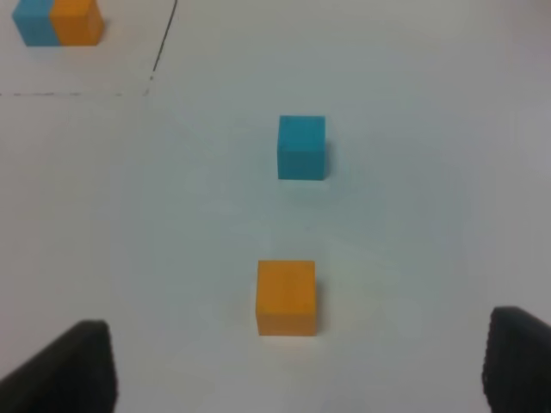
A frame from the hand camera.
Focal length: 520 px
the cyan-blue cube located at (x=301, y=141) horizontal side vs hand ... right
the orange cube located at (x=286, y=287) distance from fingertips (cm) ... 20
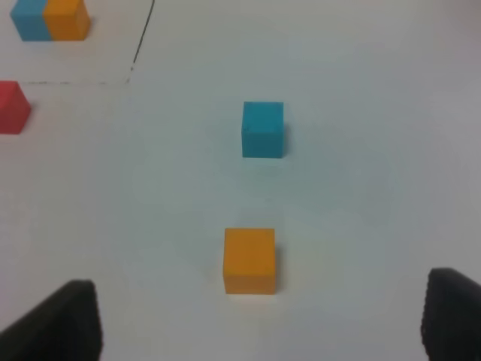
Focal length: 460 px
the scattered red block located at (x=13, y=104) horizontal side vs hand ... left
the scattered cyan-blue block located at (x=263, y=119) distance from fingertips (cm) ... 29
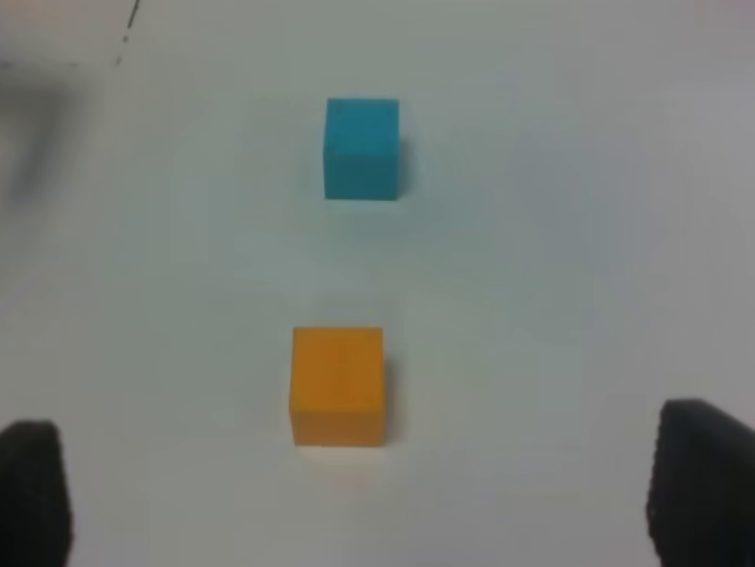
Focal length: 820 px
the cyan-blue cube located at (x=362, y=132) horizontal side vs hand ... right
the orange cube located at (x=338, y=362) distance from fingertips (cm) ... 20
